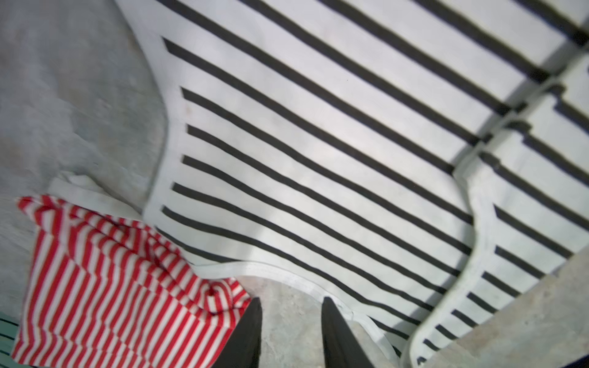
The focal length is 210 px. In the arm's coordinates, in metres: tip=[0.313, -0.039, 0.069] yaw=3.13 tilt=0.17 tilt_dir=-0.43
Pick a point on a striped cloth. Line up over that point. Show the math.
Striped cloth: pixel (119, 305)
Where the gripper would land: (302, 226)
Gap right in the picture ≈ -0.145 m
Gap up in the picture ≈ -0.066 m
Picture right, in the arm's axes = (cos(yaw), sin(yaw)) = (cos(3.13), sin(3.13)) = (-1.000, 0.012)
Picture up, in the arm's axes = (-sin(yaw), cos(yaw)) = (-0.012, -1.000)
Move = gap right × picture right + gap up × picture up = -0.145 × (-1.000, 0.012) + (-0.066) × (-0.012, -1.000) = (0.146, 0.064) m
Goal = tip + move = (0.313, -0.039) + (0.146, 0.064) = (0.459, 0.025) m
Length of the move = √(0.146² + 0.064²) = 0.159 m
Lined up before moving (within 0.02 m)? 0.159 ≥ 0.02, so no
